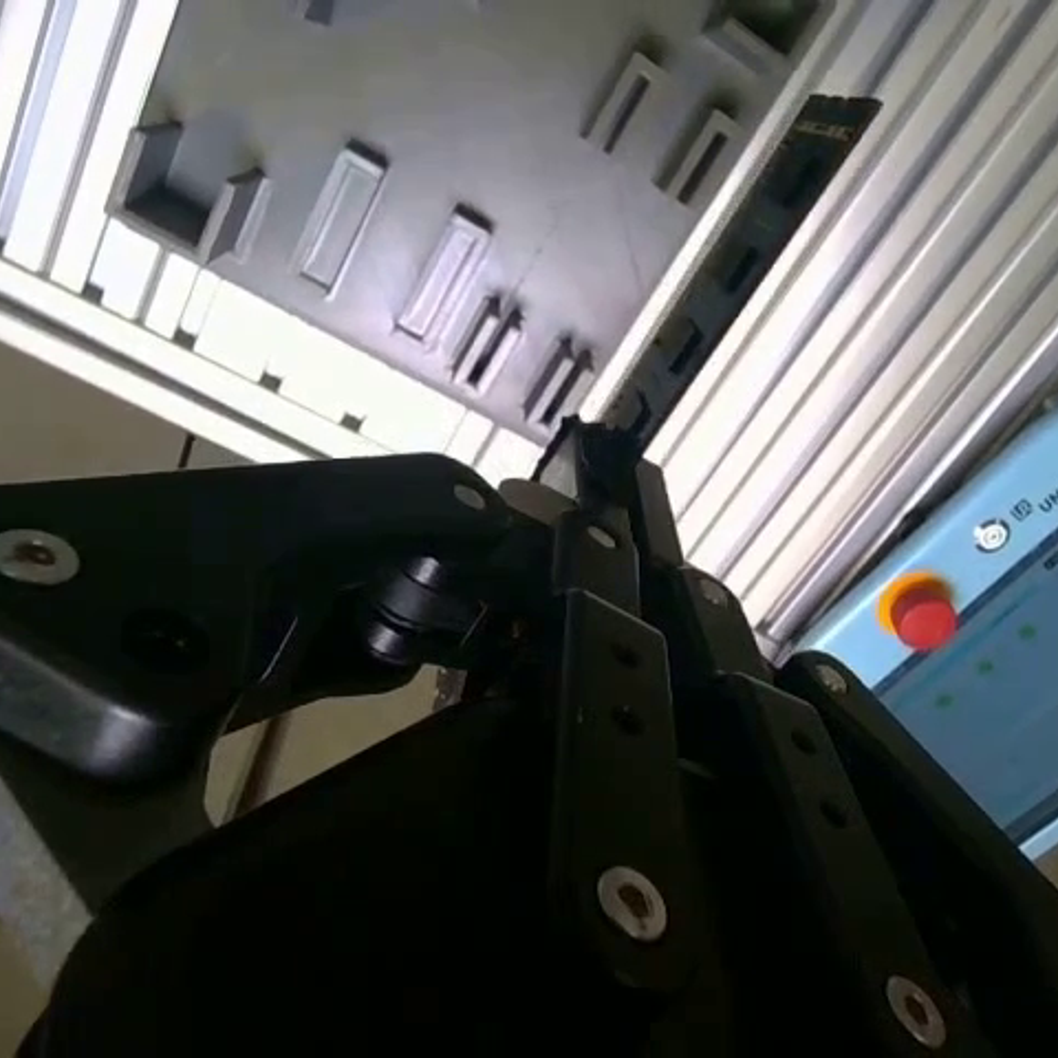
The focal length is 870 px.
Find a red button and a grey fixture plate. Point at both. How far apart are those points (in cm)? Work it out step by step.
Red button: pixel (924, 616), depth ≈ 40.6 cm
Grey fixture plate: pixel (474, 98), depth ≈ 33.3 cm
Gap across the image ≈ 28.8 cm
Depth gap = 40.6 - 33.3 = 7.3 cm
Distance = √(gap across the image² + depth gap²) = √(28.8² + 7.3²) = 29.7 cm
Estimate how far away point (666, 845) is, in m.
0.07
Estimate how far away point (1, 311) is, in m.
0.37
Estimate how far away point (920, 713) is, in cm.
46.2
